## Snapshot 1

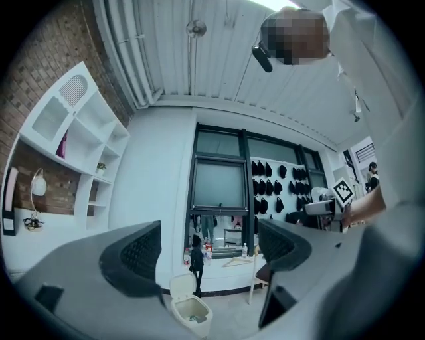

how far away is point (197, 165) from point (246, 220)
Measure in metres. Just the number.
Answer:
1.17
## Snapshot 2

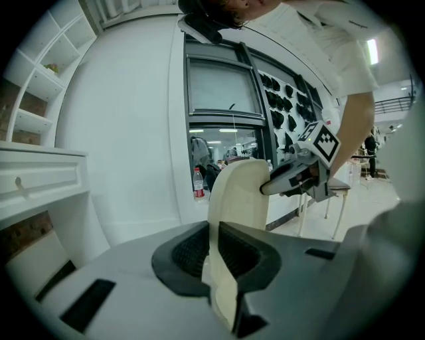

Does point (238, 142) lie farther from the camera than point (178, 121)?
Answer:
Yes.
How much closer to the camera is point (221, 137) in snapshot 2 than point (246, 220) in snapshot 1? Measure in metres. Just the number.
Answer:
0.39
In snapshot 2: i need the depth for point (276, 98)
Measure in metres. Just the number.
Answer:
1.06
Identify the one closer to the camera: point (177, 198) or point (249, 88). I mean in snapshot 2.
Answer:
point (177, 198)
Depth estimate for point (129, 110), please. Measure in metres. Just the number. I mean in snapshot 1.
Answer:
1.26
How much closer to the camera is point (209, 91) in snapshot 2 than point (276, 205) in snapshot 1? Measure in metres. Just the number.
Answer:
0.65
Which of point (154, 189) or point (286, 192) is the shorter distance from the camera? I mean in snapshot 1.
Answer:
point (154, 189)
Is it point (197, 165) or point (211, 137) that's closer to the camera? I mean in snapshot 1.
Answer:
point (197, 165)
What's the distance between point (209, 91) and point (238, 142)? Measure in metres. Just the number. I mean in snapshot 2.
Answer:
0.64
